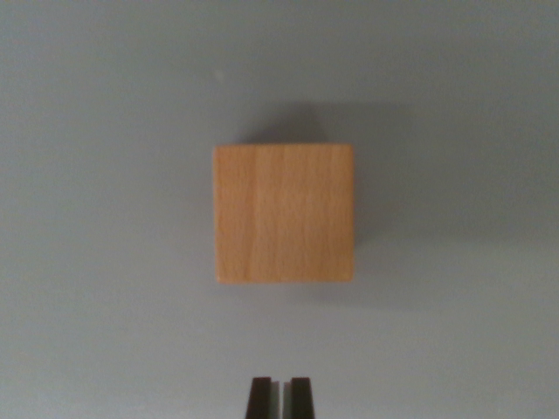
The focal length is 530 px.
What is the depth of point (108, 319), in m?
0.210
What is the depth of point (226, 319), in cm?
21.1
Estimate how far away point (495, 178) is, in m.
0.210
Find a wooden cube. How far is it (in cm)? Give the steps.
Location: (285, 215)
Opposite edges: (214, 213), (353, 213)
Span in pixels = 353 - 214 = 139 px
Real span ≈ 4.3 cm
Distance from the camera = focal length · real span / span in pixels = 530 · 4.3 / 139 = 16.4 cm
